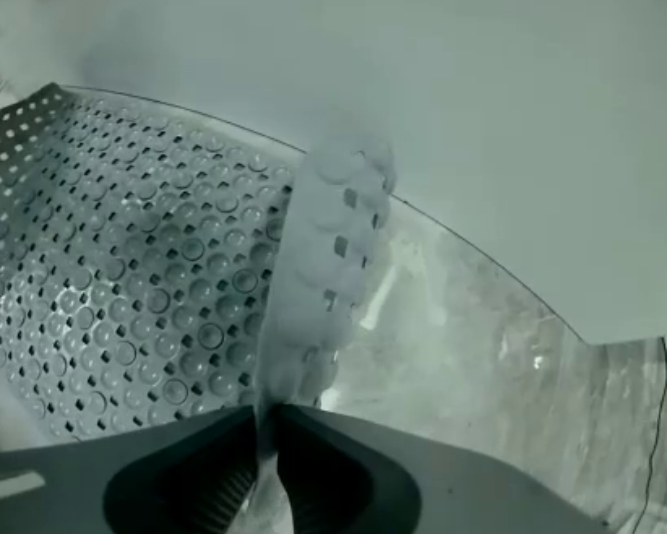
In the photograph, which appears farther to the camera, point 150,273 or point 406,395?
point 406,395

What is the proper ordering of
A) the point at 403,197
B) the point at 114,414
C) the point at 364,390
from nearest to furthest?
the point at 114,414, the point at 364,390, the point at 403,197

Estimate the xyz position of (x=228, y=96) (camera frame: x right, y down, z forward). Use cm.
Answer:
(-9.2, -16.9, 20.3)

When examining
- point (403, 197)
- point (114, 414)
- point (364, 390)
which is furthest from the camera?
point (403, 197)

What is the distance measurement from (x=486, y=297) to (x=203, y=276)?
252mm

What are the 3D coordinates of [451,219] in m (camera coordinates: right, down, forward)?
(0.114, -0.045, 0.238)

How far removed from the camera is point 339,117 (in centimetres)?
19.5

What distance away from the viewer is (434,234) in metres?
0.242

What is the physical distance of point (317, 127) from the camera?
0.210 m

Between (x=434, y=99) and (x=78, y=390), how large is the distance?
11.63 inches

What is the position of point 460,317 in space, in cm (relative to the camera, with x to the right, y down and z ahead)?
(11.8, 4.4, 22.5)

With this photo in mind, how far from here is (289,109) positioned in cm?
20.1

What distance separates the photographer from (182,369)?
109 millimetres

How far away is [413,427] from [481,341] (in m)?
0.102

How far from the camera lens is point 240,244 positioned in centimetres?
13.5

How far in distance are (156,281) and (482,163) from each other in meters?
0.240

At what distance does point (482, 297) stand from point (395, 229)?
11.0 cm

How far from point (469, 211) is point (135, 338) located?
0.903ft

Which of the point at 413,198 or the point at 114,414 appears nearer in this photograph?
the point at 114,414

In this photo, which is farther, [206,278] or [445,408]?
[445,408]

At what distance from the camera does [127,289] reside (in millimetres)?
110

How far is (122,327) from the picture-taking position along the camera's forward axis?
0.104 metres

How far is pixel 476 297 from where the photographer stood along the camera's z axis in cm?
23.5
